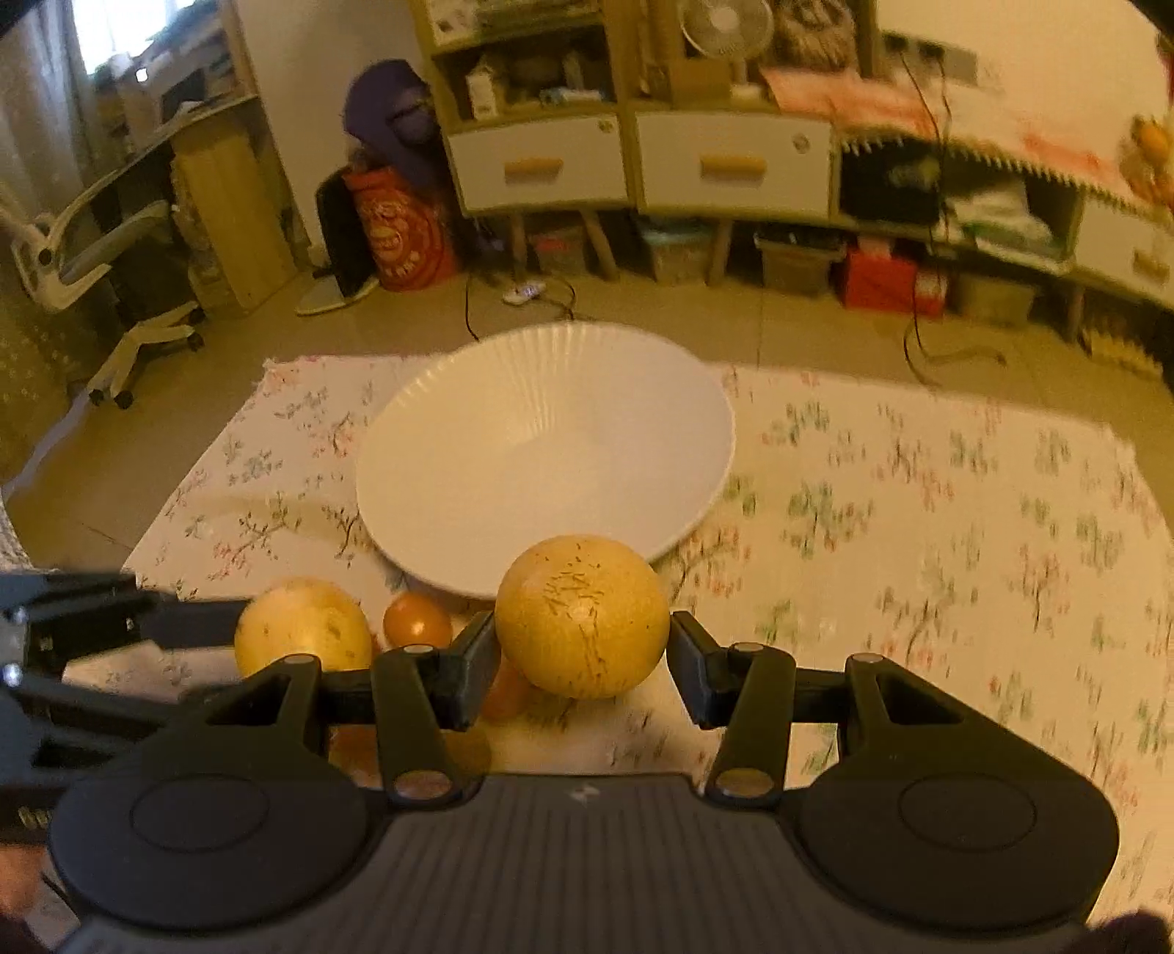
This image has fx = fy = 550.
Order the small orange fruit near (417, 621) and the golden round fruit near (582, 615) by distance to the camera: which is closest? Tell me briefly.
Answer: Looks like the golden round fruit.
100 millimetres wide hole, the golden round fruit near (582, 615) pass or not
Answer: yes
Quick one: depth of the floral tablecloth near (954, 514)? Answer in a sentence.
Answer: It's roughly 260 millimetres from the lens.
